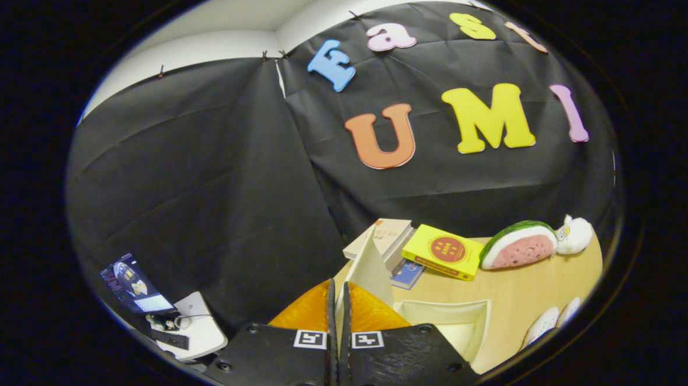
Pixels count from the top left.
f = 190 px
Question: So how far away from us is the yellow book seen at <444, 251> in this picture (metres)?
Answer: 0.519 meters.

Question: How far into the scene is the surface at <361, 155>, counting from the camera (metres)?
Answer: 0.923 meters.

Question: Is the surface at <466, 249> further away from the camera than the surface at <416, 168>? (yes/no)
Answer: No.

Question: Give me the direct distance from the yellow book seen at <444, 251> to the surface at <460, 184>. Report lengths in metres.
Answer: 0.351 meters.

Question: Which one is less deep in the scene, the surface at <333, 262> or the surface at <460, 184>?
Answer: The surface at <460, 184>.

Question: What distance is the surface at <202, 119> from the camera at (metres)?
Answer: 0.632 meters.

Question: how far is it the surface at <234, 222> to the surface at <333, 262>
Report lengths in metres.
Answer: 0.664 meters.

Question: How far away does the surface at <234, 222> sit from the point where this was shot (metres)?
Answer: 0.772 meters.

